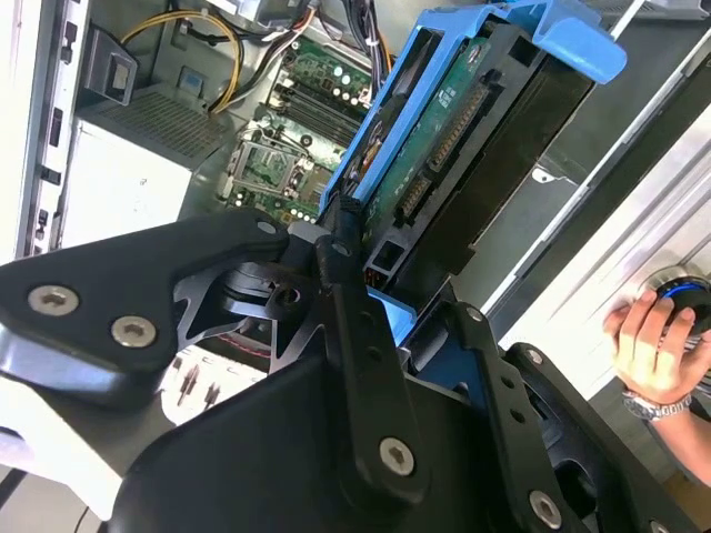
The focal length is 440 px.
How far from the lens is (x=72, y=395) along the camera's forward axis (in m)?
0.064

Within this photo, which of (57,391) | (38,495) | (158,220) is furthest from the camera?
(38,495)

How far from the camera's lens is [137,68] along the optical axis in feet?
0.900

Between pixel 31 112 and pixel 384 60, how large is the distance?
245mm

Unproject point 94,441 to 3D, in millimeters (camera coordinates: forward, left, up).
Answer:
(61, 36, -25)

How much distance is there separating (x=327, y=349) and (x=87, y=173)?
0.964ft

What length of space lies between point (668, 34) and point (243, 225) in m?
0.333

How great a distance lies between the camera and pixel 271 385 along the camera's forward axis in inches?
3.03

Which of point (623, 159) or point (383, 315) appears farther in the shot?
point (623, 159)

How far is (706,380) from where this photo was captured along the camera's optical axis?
65.0 cm

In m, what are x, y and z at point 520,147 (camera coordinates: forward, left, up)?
(0.115, -0.044, 0.030)

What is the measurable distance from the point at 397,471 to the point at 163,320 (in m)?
0.045

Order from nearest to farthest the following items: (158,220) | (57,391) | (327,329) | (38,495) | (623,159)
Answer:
(57,391) < (327,329) < (623,159) < (158,220) < (38,495)

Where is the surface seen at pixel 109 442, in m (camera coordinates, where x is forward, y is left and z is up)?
(0.062, 0.035, -0.026)

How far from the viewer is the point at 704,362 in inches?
19.25

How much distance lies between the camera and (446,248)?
130mm

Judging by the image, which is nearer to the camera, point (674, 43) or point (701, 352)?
point (674, 43)

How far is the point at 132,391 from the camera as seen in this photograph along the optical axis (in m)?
0.065

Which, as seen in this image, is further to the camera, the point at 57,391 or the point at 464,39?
the point at 464,39

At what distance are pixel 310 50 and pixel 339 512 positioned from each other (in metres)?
0.399

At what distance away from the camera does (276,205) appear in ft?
1.519

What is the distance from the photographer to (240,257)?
0.101 meters

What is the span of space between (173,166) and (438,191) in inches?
9.22
